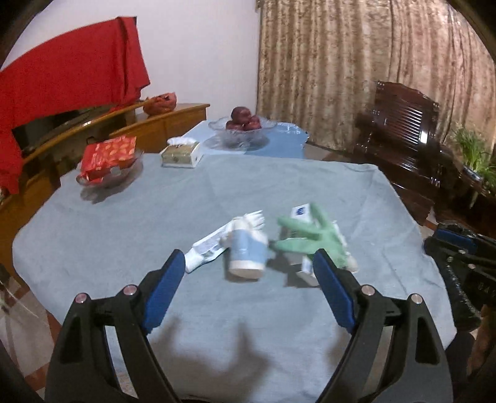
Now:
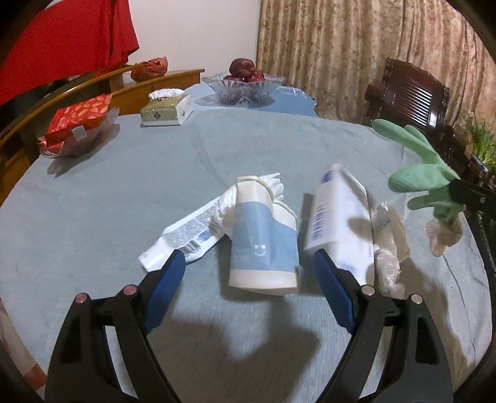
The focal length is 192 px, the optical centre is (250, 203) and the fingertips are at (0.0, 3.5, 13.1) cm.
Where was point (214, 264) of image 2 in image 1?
[221, 264]
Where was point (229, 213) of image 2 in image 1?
[229, 235]
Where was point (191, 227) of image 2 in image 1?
[208, 243]
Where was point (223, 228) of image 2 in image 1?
[227, 243]
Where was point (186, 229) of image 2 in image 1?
[206, 244]
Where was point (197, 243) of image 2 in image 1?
[212, 251]
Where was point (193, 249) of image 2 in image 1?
[209, 254]
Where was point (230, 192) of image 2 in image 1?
[230, 223]
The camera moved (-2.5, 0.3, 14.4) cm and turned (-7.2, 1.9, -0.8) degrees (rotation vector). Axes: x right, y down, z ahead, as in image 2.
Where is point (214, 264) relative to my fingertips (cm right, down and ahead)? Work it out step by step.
Match in image 1: (221, 264)
Lens distortion: small
With the camera's turn undone = (221, 264) rotated by (7.2, -1.9, 0.8) degrees = (215, 238)
Disparity in y = 238 − 264 = -26 px
Pixels from centre = 238 − 203 = 35 px
Depth = (focal length × move down − pixels from centre × move ahead) / disparity = (192 × 0.3 − 35 × 14.4) / (-26) = (57.6 − 504) / (-26) = -446.4 / (-26) = 17.2 cm
Right of the camera ≈ -3.4 cm
Down from the camera ≈ 5.7 cm
From the fingertips = (right, down, depth) − fingertips = (-3.4, 5.7, 17.2) − (0.0, 3.5, 13.1) = (-3.4, 2.2, 4.1) cm
Between the fingers? no
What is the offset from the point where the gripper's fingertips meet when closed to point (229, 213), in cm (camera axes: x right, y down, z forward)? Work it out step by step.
Match in image 1: (229, 235)
Lens distortion: small
With the camera's turn undone = (229, 235) rotated by (7.2, -1.9, 0.8) degrees = (223, 210)
Disparity in x = 223 − 229 = -6 px, too small to triangulate
Depth by eye ≈ 16.7 cm
Right of the camera = (x − centre x) × depth / focal length = (229 − 250) × 16.7 / 192 = -1.8 cm
Down from the camera = (y − centre y) × depth / focal length = (213 − 203) × 16.7 / 192 = 0.9 cm
From the fingertips = (right, down, depth) − fingertips = (-1.8, 0.9, 16.7) − (0.0, 3.5, 13.1) = (-1.8, -2.6, 3.6) cm
Between the fingers? no
